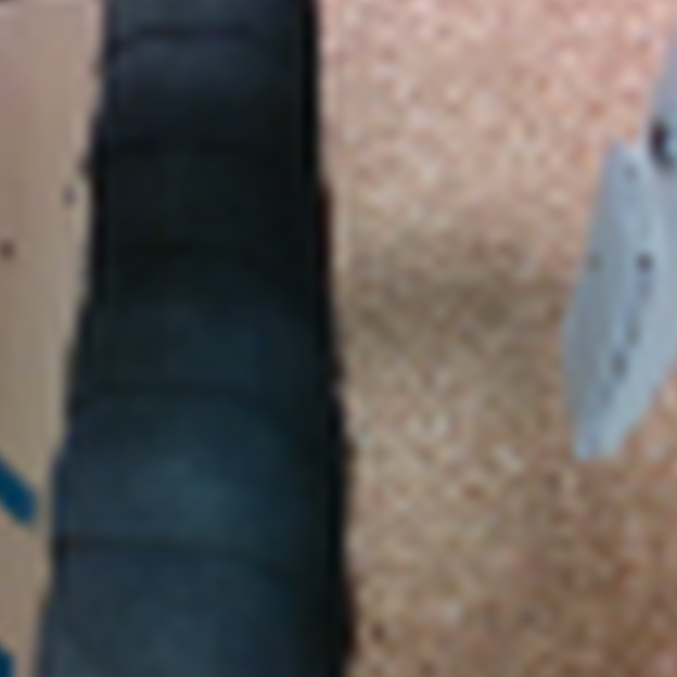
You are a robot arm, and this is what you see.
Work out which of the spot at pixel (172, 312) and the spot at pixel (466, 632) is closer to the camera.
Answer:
spot at pixel (172, 312)
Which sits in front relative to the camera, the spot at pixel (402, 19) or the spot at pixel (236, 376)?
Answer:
spot at pixel (236, 376)
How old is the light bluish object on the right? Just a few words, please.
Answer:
Can't tell from the photo.
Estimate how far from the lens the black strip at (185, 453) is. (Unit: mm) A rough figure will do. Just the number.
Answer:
134
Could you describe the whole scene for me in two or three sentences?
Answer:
A thick, dark band with several crosswise lines runs from the top to the bottom of this blurry photo. To its right is a speckled pinkish-brown surface, with a pale bluish object with dark marks at the right edge. Along the left edge is a plain beige area with a few small dark specks and bits of blue.
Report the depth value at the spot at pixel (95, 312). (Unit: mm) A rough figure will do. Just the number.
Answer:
150
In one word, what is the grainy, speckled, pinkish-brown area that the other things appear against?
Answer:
Surface
